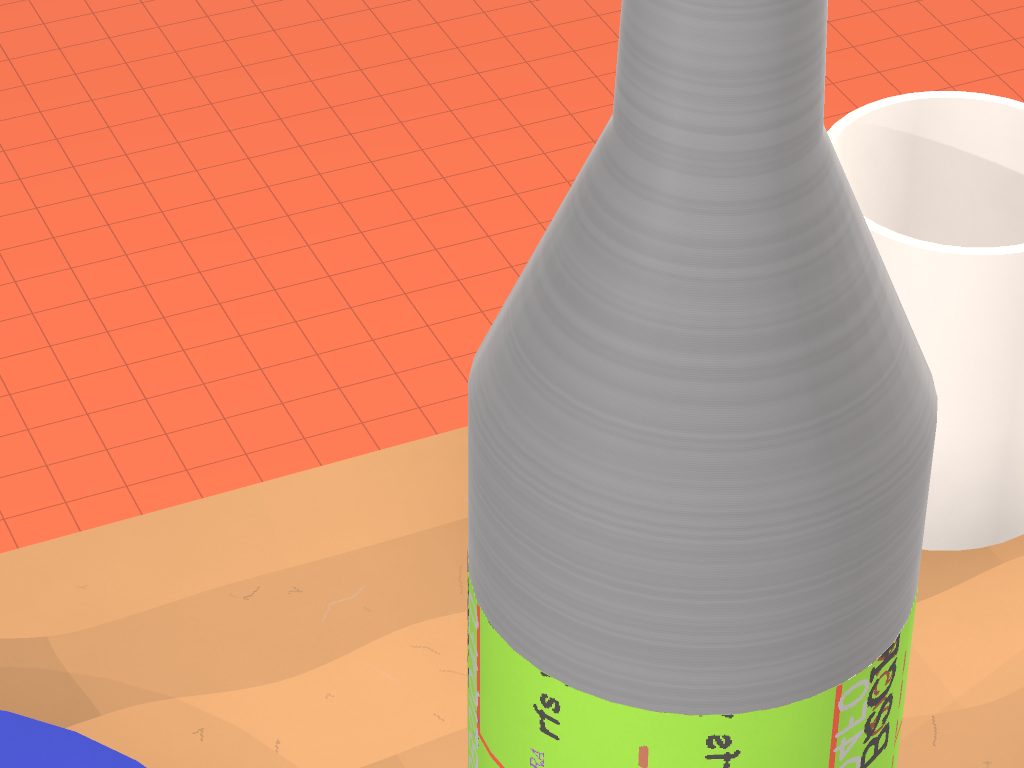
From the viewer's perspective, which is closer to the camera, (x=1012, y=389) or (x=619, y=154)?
(x=619, y=154)

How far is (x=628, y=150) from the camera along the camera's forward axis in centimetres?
45.7

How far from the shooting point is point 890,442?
0.47 meters

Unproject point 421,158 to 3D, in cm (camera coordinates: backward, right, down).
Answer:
(-252.1, -7.5, -18.6)

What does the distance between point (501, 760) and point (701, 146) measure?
0.12 metres

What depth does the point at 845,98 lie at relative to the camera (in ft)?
8.52

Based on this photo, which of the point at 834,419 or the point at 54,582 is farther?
the point at 54,582

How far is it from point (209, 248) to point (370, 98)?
251 mm

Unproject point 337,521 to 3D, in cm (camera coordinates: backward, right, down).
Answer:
(-75.6, -4.3, 3.4)

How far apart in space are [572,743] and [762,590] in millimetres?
48

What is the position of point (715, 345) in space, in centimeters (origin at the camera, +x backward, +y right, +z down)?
(-45.8, 3.0, -0.6)

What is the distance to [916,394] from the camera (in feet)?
1.58

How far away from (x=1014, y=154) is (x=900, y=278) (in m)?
0.07

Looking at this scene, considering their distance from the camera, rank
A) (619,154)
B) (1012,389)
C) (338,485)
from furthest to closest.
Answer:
(338,485)
(1012,389)
(619,154)

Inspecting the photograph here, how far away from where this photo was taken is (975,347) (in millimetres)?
711

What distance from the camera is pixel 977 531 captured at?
74.6cm

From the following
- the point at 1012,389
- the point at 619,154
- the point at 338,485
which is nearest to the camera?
the point at 619,154

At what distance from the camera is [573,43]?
2.67m

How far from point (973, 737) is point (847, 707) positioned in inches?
8.17

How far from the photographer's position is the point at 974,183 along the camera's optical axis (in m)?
0.76

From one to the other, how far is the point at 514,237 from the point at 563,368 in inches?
77.43

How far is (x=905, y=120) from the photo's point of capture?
29.49 inches

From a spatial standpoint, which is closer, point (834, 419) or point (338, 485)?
point (834, 419)
